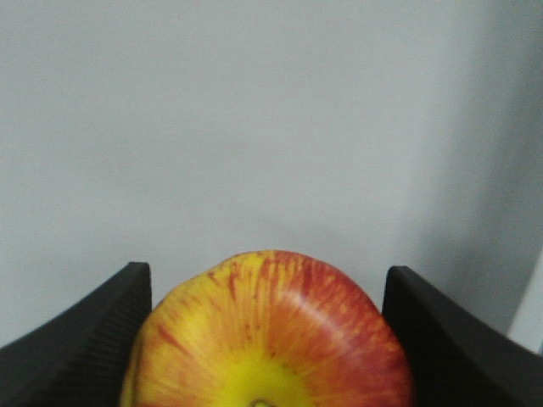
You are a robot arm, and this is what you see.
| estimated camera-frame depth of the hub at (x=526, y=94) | not in view |
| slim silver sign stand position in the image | can't see any slim silver sign stand |
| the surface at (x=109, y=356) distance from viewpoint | 0.090 m |
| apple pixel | (x=271, y=331) |
